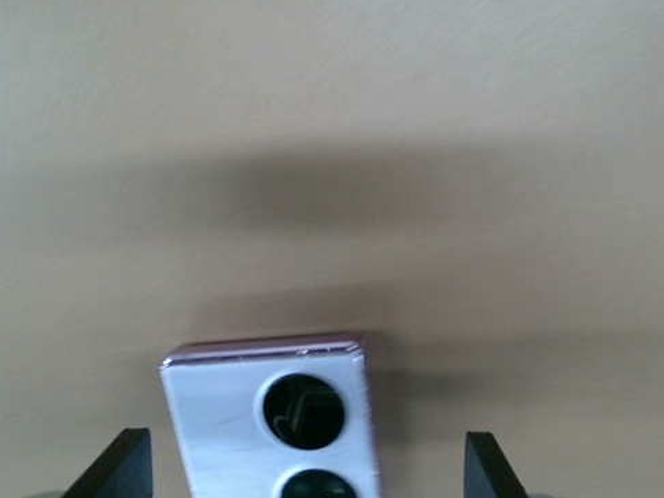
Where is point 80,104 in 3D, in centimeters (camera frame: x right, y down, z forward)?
(-8.7, -5.0, 18.4)

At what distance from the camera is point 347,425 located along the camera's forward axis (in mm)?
190

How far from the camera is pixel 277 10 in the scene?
168 millimetres

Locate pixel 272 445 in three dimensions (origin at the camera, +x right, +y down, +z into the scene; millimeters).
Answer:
(-22, 72, 195)

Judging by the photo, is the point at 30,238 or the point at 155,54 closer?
the point at 155,54

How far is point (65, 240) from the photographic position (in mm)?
200

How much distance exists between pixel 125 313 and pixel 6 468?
10.0 cm

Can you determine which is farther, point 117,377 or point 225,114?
point 117,377

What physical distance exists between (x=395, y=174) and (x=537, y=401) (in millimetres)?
100

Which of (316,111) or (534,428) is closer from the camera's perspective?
(316,111)

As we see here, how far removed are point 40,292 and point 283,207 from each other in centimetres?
10.3

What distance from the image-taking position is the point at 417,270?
188mm

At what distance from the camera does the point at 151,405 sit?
0.218 m

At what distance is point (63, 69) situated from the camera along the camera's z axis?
0.592ft

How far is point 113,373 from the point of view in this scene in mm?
215

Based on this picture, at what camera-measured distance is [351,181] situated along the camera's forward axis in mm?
181

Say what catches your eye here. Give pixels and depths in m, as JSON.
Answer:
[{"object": "lilac phone", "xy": [275, 439], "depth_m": 0.194}]
